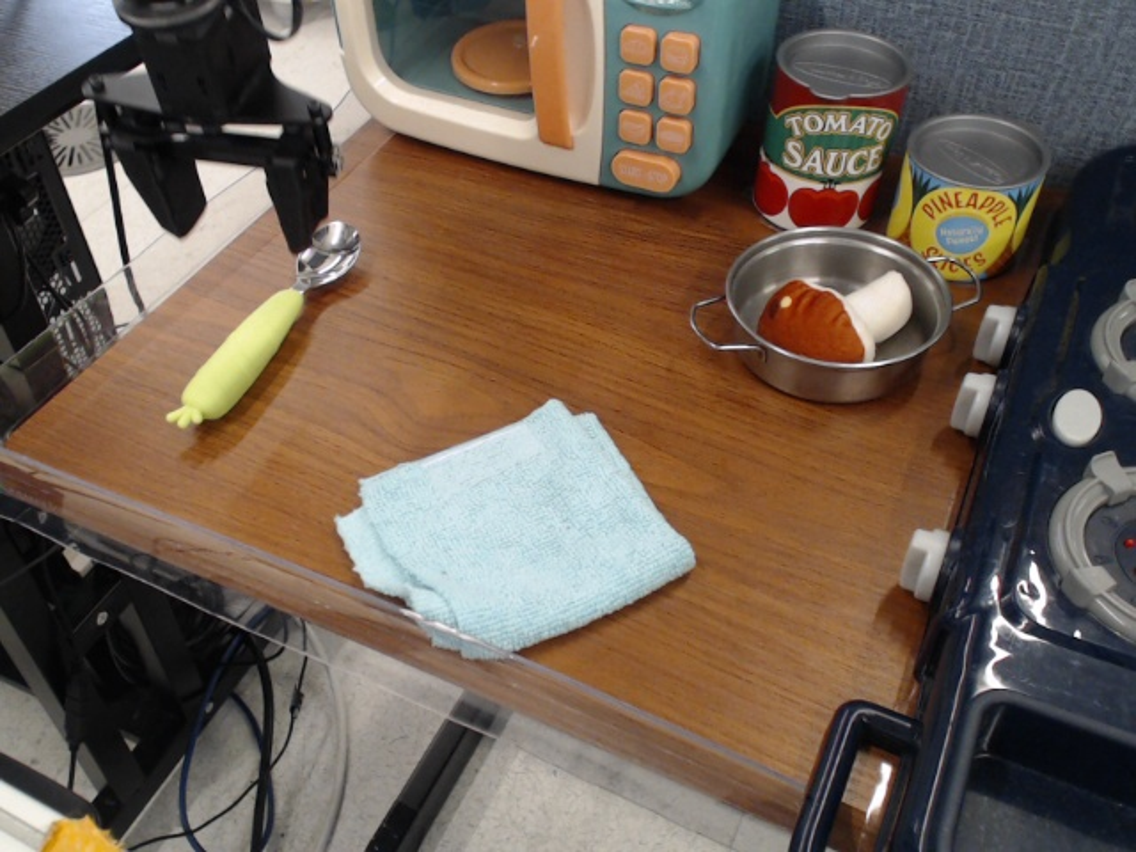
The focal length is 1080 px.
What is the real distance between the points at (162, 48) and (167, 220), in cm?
8.7
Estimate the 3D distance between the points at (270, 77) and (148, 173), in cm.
6.5
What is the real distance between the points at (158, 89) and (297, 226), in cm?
7.3
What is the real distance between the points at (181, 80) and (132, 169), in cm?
5.6
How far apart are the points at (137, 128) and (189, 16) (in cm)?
7.4
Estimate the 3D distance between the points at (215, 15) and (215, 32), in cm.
1.2
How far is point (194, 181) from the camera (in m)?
0.48
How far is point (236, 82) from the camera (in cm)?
41.9
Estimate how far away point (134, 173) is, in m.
0.45
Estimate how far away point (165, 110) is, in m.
0.42
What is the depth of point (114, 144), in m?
0.43
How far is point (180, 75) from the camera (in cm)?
40.5
